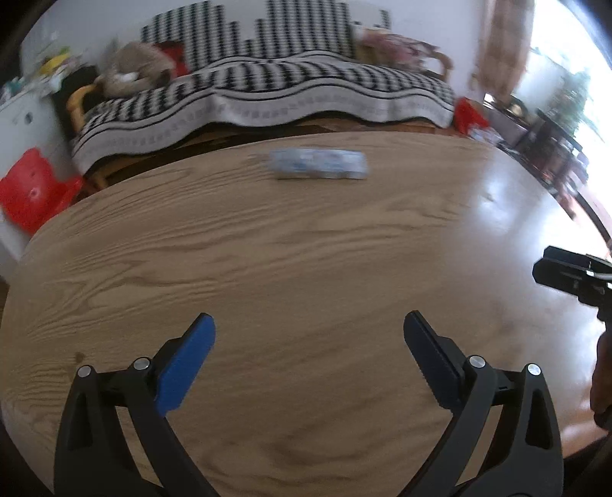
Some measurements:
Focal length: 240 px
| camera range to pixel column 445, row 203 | 25.9 cm |
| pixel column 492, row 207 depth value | 26.5 cm |
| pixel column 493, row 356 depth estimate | 14.1 cm |
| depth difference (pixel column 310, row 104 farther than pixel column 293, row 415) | 57.5 cm |
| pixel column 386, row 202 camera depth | 25.2 cm |
